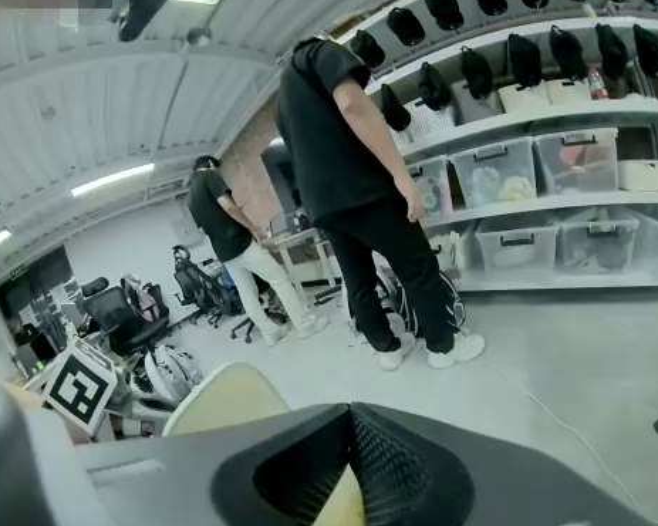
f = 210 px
<question>For the log: distance between the surface at (404, 186) and the surface at (286, 263) (m)?</question>
<answer>1.73 m</answer>
<question>Depth reading at the surface at (154, 282) (m)?</question>
<answer>3.82 m</answer>
<question>How much more remote from the camera is the surface at (394, 344) than the surface at (395, 398) (m)?</question>
<answer>0.17 m</answer>
<question>Give the 3D distance separating the surface at (395, 398) and the surface at (394, 344). [m]</question>
<answer>0.25 m</answer>
